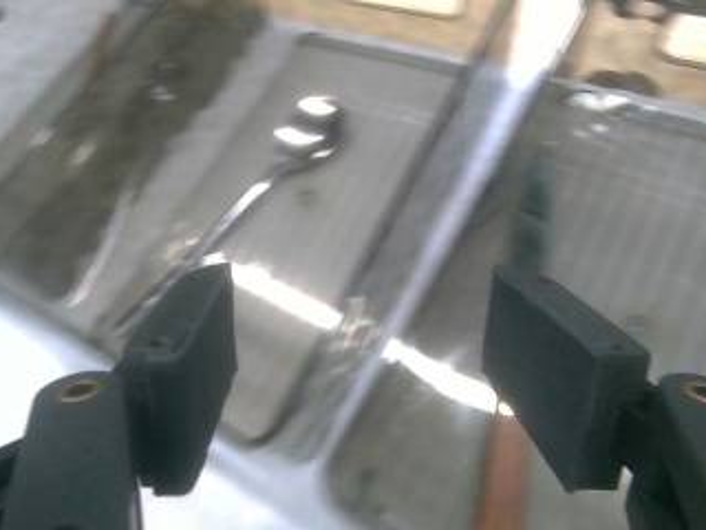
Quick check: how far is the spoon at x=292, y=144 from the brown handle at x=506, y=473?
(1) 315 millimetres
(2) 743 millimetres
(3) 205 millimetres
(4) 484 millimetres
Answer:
3
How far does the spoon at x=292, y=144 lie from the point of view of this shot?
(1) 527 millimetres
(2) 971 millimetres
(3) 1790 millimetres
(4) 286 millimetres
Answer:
4
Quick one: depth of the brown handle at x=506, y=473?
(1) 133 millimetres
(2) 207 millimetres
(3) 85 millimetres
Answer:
2
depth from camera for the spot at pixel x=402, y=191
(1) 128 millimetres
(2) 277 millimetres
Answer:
2
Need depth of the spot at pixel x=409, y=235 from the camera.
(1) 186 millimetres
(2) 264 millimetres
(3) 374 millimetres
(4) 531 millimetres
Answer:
2
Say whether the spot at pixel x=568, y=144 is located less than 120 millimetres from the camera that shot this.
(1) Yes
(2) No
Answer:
2
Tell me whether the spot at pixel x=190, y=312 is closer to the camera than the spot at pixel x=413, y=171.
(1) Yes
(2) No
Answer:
1
